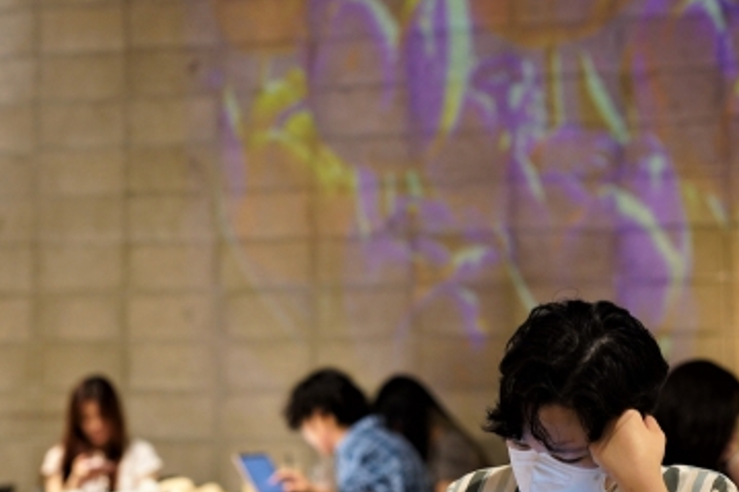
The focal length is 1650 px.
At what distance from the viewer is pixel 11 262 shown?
9432 millimetres

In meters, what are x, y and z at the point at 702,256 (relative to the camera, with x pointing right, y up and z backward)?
(1.69, -0.05, -8.42)

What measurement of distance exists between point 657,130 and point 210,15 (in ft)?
8.36

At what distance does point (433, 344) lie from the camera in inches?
344

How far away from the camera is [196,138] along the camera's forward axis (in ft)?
30.1

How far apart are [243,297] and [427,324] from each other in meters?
1.05

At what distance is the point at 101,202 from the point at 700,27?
342cm

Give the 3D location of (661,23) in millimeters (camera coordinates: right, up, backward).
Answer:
(1502, 1143, -8530)

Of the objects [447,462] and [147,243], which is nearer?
[447,462]

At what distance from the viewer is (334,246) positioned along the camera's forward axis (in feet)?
29.2

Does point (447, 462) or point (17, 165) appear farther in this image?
point (17, 165)

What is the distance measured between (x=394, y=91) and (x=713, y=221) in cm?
181

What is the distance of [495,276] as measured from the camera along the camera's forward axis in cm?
867

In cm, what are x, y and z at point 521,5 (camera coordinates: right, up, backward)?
(80, 127, -873)

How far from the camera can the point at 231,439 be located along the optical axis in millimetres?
8999

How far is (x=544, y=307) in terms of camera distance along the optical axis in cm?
241

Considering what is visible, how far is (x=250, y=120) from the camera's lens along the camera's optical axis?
909cm

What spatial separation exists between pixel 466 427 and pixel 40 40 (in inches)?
130

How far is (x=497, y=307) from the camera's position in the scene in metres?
8.67

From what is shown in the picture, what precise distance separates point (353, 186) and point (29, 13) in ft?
7.22
